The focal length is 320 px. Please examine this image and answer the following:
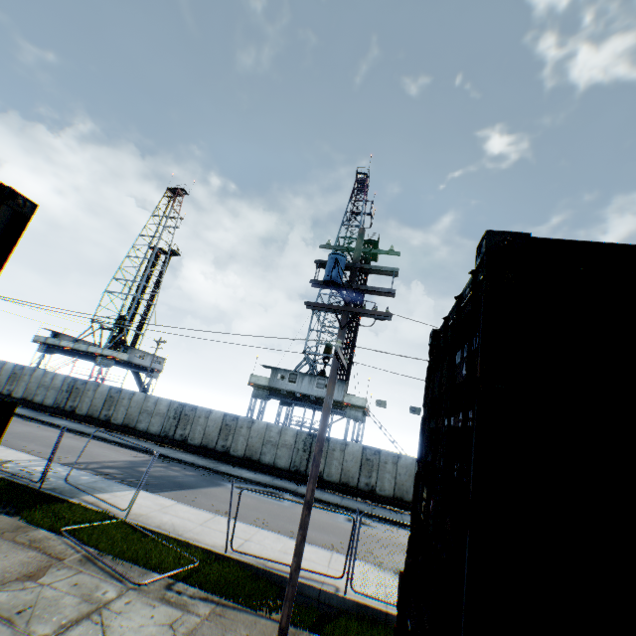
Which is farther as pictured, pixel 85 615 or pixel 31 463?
pixel 31 463

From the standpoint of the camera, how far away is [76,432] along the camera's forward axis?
76.7 feet

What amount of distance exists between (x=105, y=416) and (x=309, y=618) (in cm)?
2594

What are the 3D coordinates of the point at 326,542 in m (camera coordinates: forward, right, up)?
(13.16, 0.35, -9.28)

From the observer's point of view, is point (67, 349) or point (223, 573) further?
point (67, 349)

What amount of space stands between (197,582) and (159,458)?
15.2 m

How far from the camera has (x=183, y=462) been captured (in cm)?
2141

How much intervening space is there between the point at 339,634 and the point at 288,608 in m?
1.81

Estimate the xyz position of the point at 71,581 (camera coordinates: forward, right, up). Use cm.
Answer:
(701, -545, -582)

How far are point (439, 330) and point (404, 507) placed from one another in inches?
834

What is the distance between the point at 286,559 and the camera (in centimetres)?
1033

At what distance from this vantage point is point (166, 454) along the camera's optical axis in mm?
21938

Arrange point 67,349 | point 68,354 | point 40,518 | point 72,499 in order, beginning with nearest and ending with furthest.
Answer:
point 40,518
point 72,499
point 67,349
point 68,354

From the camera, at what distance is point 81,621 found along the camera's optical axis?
5988 mm

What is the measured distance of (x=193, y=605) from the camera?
7125mm

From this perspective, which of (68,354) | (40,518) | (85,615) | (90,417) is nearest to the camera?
(85,615)

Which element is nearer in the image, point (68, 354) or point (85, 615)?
point (85, 615)

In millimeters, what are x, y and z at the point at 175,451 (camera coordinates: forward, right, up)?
(23609, -10587, -9923)

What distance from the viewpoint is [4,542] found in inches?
311

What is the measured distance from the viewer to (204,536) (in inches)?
422

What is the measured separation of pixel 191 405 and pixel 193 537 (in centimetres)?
1655

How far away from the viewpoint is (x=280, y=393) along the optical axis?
3002 cm

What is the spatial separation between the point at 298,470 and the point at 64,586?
56.8 ft
